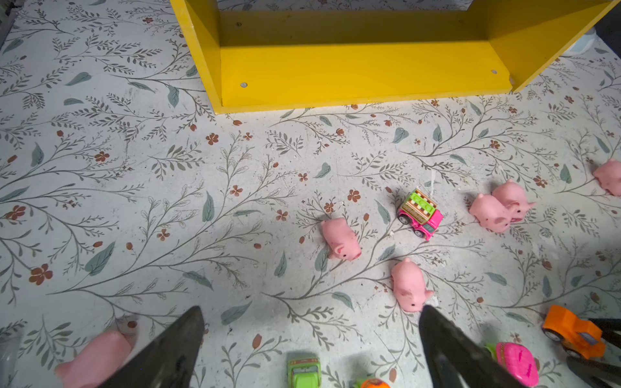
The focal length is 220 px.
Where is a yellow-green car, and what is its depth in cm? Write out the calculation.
Location: (303, 371)
Edge pixels: (287, 371), (321, 371)
Apparent span = 321 - 287 = 34 px
Real span ≈ 2.9 cm
Distance = focal length · real span / apparent span = 220 · 2.9 / 34 = 18.8 cm
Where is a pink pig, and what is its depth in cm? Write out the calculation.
Location: (410, 285)
Edge pixels: (394, 295), (423, 278)
Apparent span = √((423 - 394)² + (295 - 278)²) = 34 px
Real span ≈ 3.3 cm
Distance = focal length · real span / apparent span = 220 · 3.3 / 34 = 21.4 cm
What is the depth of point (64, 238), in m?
0.225
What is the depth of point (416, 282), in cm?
21.8
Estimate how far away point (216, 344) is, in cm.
20.3
